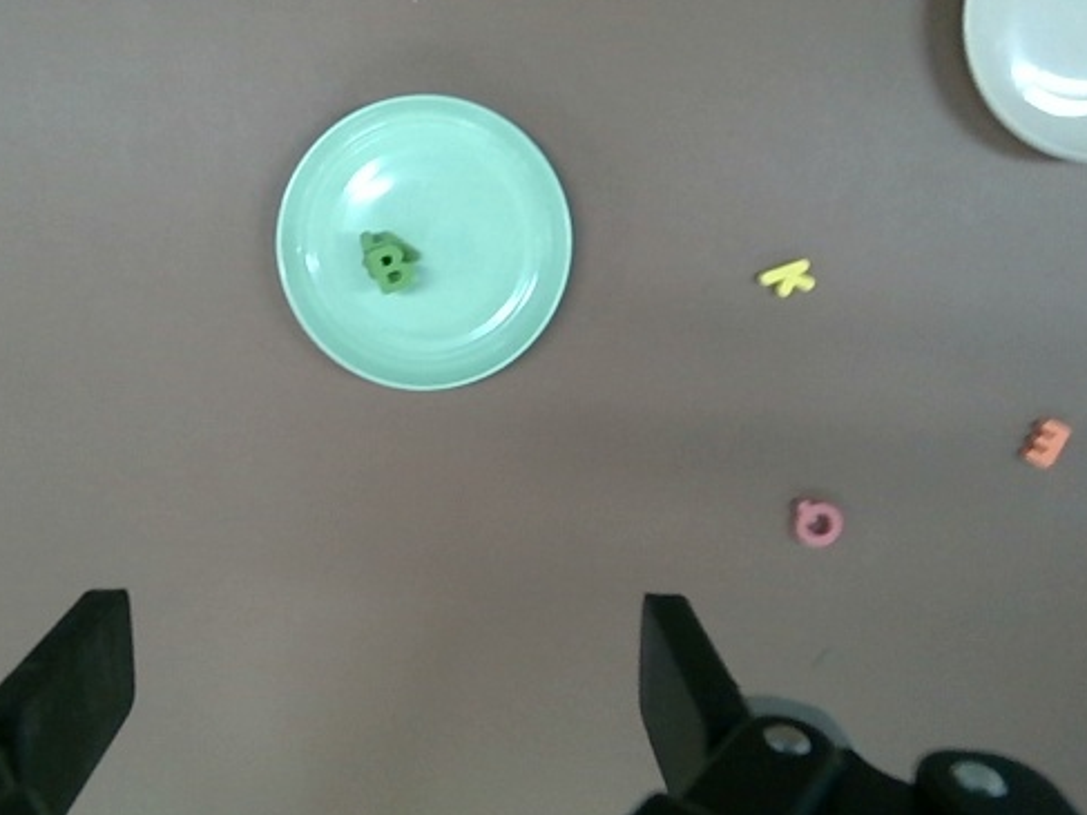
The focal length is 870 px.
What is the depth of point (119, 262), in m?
0.616
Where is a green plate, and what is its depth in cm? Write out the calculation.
Pixel: (429, 170)
Opposite edges: (277, 243), (570, 243)
Size in pixels = 570 - 277 = 293 px
Real size ≈ 20.0 cm
Distance = focal length * real size / size in pixels = 870 * 20.0 / 293 = 59.4 cm
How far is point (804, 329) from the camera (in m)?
0.622
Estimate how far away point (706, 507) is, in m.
0.640
